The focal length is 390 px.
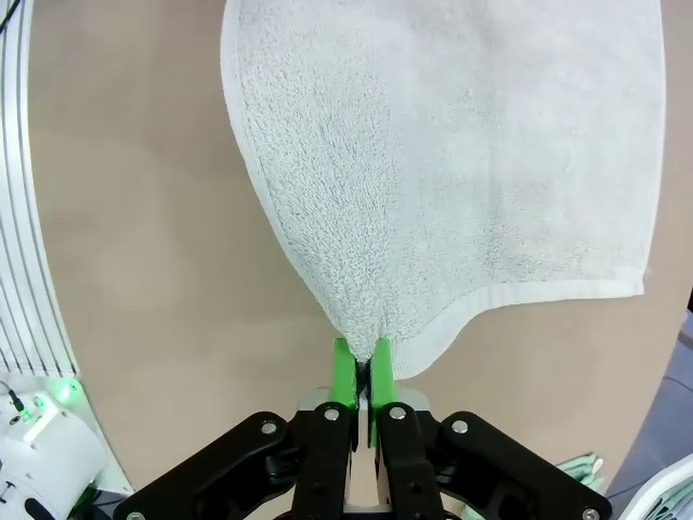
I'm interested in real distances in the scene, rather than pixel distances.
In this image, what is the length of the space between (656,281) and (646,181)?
3.98 inches

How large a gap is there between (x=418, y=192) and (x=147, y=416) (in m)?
0.29

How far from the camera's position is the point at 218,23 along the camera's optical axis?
19.9cm

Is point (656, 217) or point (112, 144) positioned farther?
point (656, 217)

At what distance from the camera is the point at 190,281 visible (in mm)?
256

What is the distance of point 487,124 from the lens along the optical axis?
233 mm

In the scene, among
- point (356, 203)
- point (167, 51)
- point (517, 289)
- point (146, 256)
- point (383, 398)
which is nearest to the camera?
point (383, 398)

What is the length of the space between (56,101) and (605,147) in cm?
40.1

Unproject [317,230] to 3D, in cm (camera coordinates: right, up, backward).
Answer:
(-1.0, 1.3, -13.4)

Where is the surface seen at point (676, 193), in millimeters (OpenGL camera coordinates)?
(295, 68, -260)

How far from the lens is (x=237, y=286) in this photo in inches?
10.21

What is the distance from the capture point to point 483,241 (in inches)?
10.24

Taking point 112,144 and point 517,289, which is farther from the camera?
point 517,289

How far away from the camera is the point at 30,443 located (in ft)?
1.17

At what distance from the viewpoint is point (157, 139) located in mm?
221

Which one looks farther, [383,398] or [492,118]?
[492,118]

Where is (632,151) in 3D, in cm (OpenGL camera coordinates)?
(22.6, 9.3, -24.4)

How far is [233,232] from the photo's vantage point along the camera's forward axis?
247 millimetres

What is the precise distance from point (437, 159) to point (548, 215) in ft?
0.31

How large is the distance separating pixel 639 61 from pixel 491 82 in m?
0.15

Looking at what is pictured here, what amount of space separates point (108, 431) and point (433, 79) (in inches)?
15.63

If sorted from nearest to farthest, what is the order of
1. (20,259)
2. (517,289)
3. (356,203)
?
(356,203) → (517,289) → (20,259)

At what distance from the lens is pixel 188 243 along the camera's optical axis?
0.809ft
